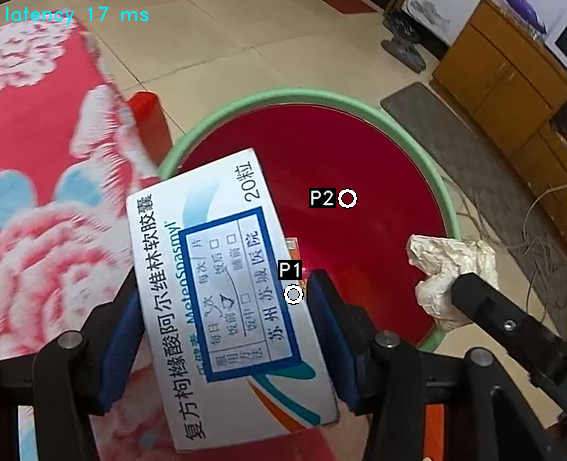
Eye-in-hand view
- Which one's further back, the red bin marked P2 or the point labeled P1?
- The red bin marked P2.
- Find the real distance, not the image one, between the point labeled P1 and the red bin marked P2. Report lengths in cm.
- 28.1 cm.
